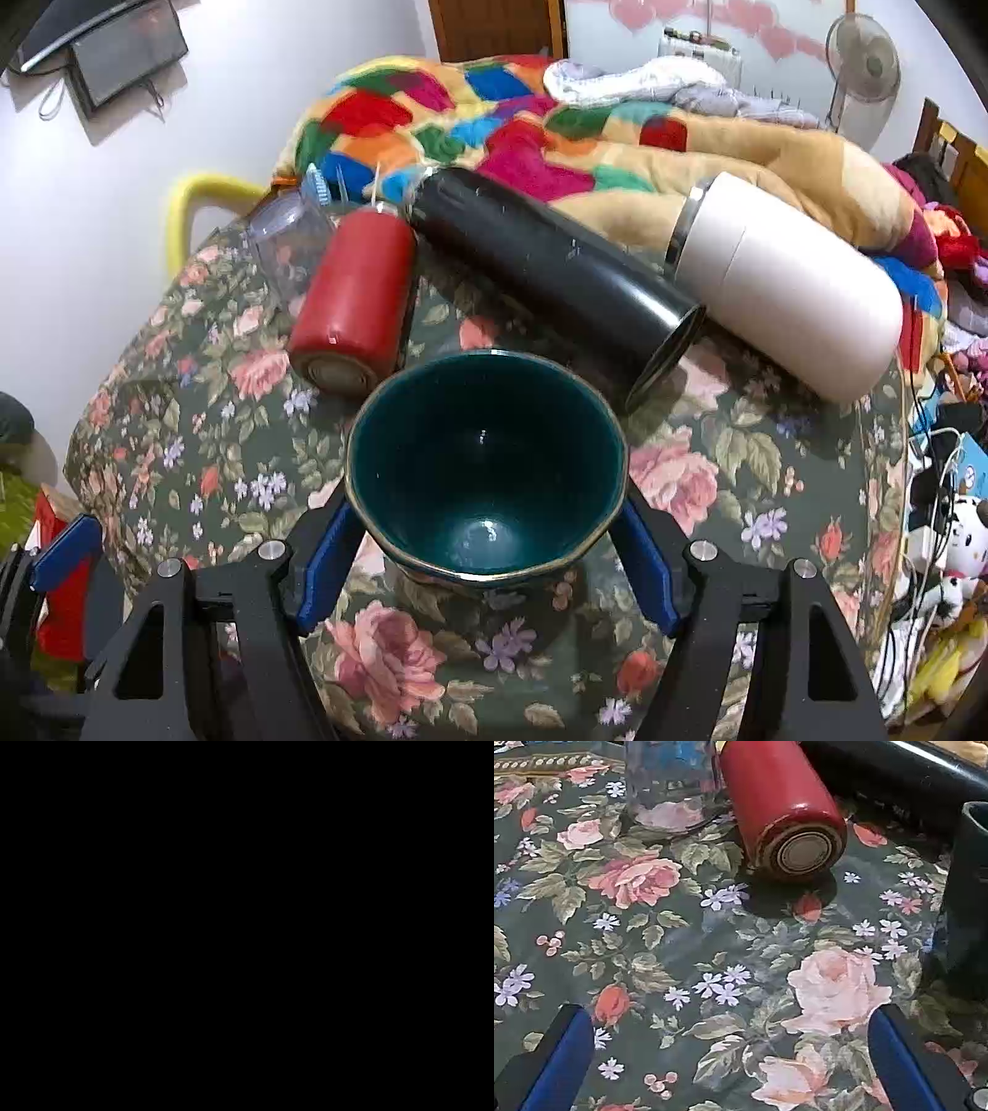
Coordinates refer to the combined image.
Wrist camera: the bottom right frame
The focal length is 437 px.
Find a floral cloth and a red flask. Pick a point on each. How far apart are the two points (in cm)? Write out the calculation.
Floral cloth: at (660, 973), depth ≈ 22.7 cm
Red flask: at (788, 810), depth ≈ 22.9 cm
Offset across the image ≈ 11.0 cm
Depth offset = 22.9 - 22.7 = 0.2 cm
Straight-line distance = √(offset across the image² + depth offset²) = √(11.0² + 0.2²) = 11.0 cm
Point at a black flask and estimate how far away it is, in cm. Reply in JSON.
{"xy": [901, 771], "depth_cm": 27.7}
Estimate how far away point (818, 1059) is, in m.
0.193
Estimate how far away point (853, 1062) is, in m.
0.192
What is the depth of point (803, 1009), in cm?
21.2
